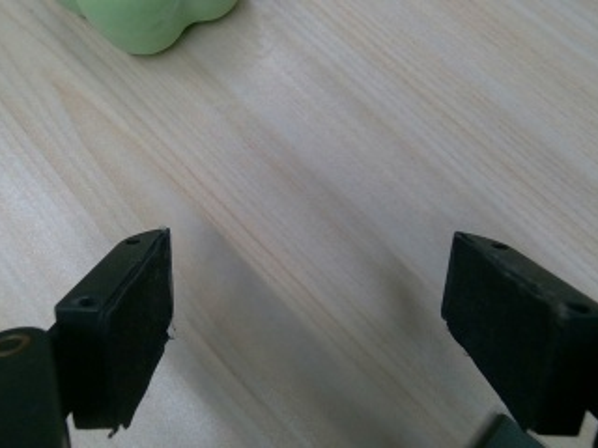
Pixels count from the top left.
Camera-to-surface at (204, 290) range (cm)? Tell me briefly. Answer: 12 centimetres or so.
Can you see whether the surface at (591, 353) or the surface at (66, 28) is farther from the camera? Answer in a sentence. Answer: That's the surface at (66, 28).
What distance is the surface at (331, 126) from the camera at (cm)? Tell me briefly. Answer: About 13 centimetres.
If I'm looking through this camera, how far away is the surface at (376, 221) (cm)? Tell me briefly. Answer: Around 12 centimetres.
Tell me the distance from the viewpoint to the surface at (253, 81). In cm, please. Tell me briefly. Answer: 13 centimetres from the camera.
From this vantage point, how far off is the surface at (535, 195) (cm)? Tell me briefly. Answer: Somewhere near 13 centimetres.
